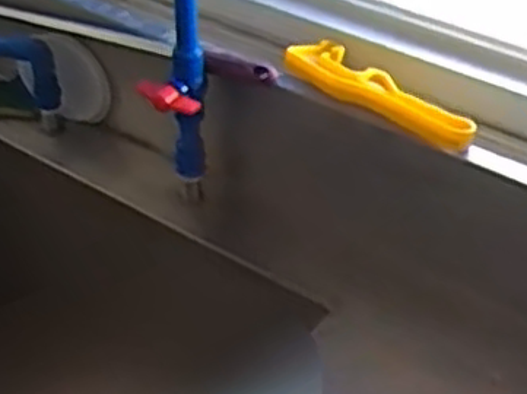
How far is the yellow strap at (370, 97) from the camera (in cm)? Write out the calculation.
Opposite edges: (290, 46), (468, 148)
True span: about 18.6 cm
Span in the image = sqrt((468 - 290)^2 + (148 - 46)^2) = 205 px
Focal length: about 900 px
Depth = focal length * true span / span in the image = 900 * 18.6 / 205 = 81.7 cm
